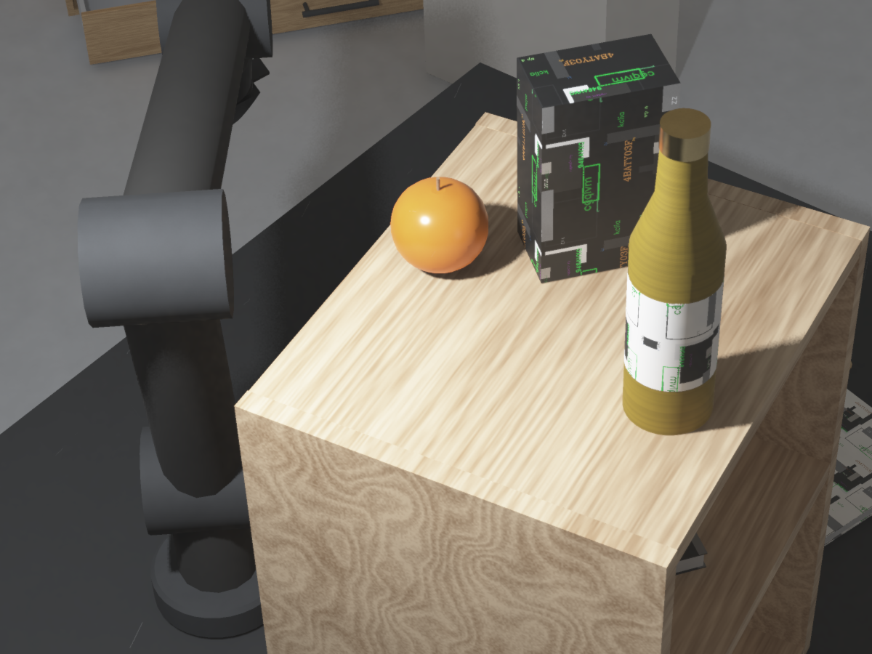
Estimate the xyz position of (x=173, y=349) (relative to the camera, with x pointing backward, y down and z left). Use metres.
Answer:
(-1.558, 0.017, 0.196)

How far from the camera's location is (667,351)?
4.293ft

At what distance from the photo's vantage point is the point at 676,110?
1234mm

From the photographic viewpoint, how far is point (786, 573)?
1.760 m

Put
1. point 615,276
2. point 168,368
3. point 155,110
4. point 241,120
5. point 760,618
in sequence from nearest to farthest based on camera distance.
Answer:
point 615,276 → point 168,368 → point 155,110 → point 760,618 → point 241,120

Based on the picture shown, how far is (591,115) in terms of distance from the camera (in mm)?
1383

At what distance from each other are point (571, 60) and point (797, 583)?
0.574 meters

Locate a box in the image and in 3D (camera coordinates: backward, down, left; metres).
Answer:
[588,151], at (-1.403, -0.118, -0.103)

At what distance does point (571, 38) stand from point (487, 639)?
1.965 m

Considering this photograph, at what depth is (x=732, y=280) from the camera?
1.469 m

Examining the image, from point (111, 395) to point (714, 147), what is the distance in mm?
1528

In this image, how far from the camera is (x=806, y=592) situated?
1.763 m

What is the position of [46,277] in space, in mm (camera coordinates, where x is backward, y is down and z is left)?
(-3169, -75, 592)

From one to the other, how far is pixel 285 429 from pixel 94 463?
687 millimetres

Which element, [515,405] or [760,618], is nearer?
[515,405]

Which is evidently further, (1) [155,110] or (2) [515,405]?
(1) [155,110]

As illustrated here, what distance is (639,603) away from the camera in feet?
4.296

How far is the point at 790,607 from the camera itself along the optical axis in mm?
1786
